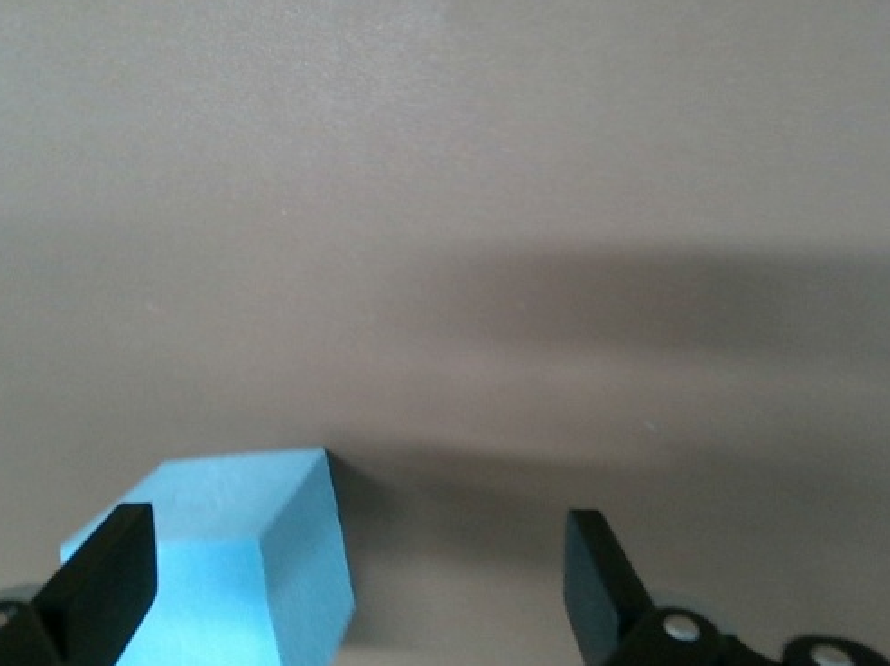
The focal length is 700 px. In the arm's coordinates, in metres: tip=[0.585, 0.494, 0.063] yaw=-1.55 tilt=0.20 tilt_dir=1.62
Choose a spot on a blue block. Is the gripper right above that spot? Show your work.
Blue block: at (250, 616)
Where the gripper would land: (416, 428)
Error right in the image ≈ -0.033 m
Error up in the image ≈ -0.031 m
Image right, in the arm's axes = (cos(yaw), sin(yaw)) = (cos(-1.55), sin(-1.55)) = (0.021, -1.000)
Image up, in the arm's axes = (-sin(yaw), cos(yaw)) = (1.000, 0.021)
Move = error right × image right + error up × image up = -0.033 × (0.021, -1.000) + (-0.031) × (1.000, 0.021) = (-0.032, 0.032) m
New position = tip + move = (0.585, 0.494) + (-0.032, 0.032) = (0.553, 0.526) m
Distance to move = √((-0.032)² + 0.032²) = 0.045 m
Lined up (within 0.02 m)? 0.045 ≥ 0.02, so no
